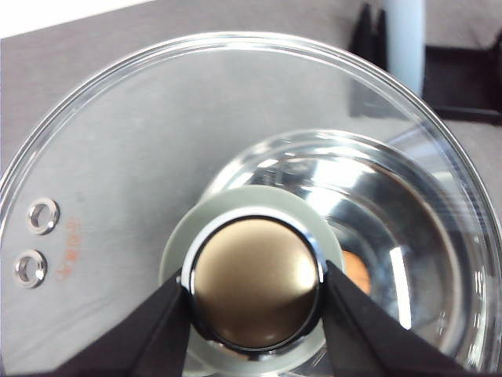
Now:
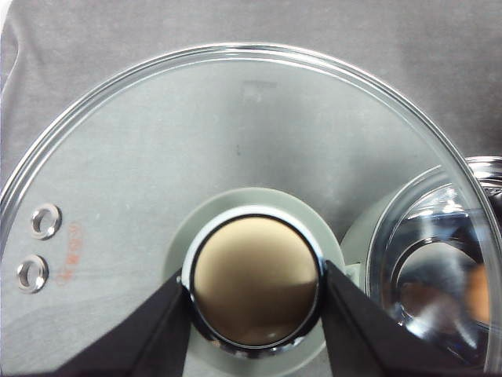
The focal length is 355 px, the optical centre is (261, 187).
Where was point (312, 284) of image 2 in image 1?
moved
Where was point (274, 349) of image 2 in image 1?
moved
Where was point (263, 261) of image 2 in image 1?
moved
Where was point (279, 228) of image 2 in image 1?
moved
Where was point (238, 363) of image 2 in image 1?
moved
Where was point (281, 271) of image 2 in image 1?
moved
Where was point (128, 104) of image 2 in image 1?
out of view
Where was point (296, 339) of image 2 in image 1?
moved
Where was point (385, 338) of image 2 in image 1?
on the gripper
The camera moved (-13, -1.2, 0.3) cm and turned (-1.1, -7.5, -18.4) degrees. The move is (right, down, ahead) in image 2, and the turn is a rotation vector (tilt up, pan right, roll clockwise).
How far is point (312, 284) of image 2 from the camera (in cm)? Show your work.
Match in image 1: it moved, so can't triangulate
Depth ≈ 10.8 cm
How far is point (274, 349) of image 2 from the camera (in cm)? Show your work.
Match in image 1: it moved, so can't triangulate
Depth ≈ 10.5 cm
